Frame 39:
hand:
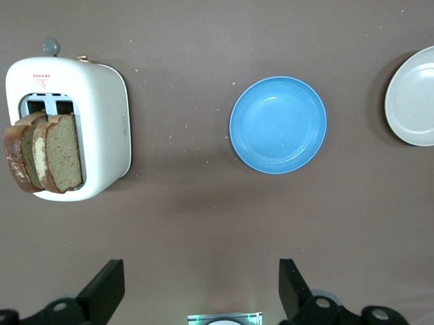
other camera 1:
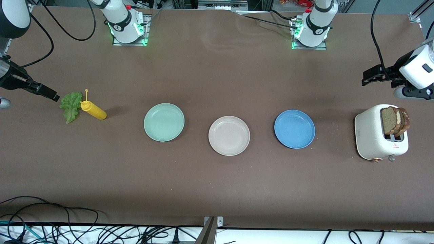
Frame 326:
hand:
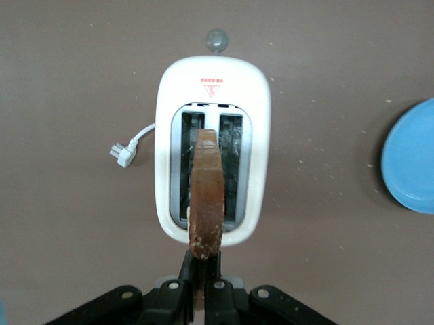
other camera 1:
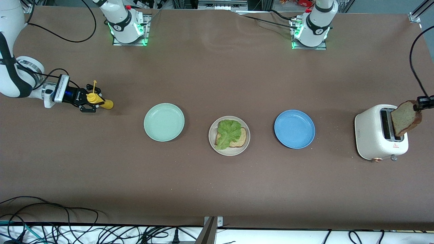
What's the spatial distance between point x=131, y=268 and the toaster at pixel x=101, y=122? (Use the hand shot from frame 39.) The toaster at pixel x=101, y=122 lies at a distance from point x=131, y=268 of about 15.7 inches.
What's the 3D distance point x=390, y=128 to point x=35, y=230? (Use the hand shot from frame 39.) The Euclidean distance from point x=390, y=128 to point x=35, y=230 measures 33.0 inches.
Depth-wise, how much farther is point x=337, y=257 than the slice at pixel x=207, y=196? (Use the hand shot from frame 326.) The depth of point x=337, y=257 minus the depth of the slice at pixel x=207, y=196 comes out to 13.9 inches.
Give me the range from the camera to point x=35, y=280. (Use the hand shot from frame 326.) Relative to the camera, point x=35, y=280 sits at a depth of 20.5 inches.
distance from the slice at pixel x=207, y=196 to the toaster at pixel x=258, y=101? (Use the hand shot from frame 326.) Going straight from the slice at pixel x=207, y=196 to the toaster at pixel x=258, y=101 covers 6.7 inches.
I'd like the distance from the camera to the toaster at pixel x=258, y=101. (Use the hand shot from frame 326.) The depth of the toaster at pixel x=258, y=101 is 11.0 inches.
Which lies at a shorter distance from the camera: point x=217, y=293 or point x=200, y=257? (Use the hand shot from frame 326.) Comparing point x=217, y=293 with point x=200, y=257, the nearer to the camera is point x=217, y=293.
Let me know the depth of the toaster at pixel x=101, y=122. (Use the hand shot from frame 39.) The range from the camera to the toaster at pixel x=101, y=122 is 16.1 inches.
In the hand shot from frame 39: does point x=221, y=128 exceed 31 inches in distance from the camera Nope
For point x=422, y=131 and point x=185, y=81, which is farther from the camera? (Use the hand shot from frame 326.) Between point x=422, y=131 and point x=185, y=81, the object deeper in the scene is point x=422, y=131.
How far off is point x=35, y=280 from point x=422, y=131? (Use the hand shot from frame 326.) The straight-line distance between point x=422, y=131 and point x=35, y=280 is 30.1 inches.
